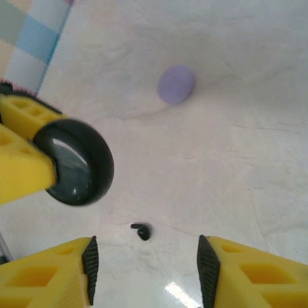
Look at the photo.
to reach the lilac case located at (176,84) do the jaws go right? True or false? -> True.
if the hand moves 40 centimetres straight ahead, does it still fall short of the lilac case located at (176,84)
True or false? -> False.
